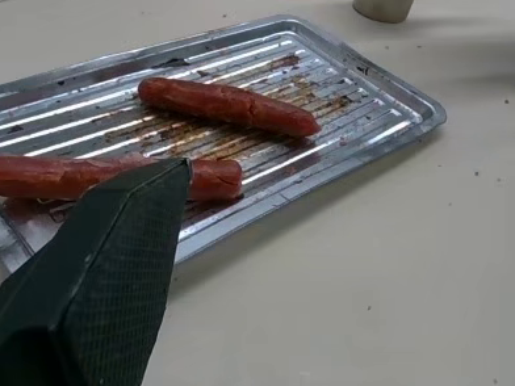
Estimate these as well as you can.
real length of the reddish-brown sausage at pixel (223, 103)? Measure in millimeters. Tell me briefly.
Taking its longest dimension, the reddish-brown sausage at pixel (223, 103) measures about 89 mm.
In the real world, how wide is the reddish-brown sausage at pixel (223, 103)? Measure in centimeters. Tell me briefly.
The width of the reddish-brown sausage at pixel (223, 103) is 1.8 cm.
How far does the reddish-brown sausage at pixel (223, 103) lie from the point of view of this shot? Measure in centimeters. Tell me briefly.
The z-distance from the camera to the reddish-brown sausage at pixel (223, 103) is 25.3 cm.
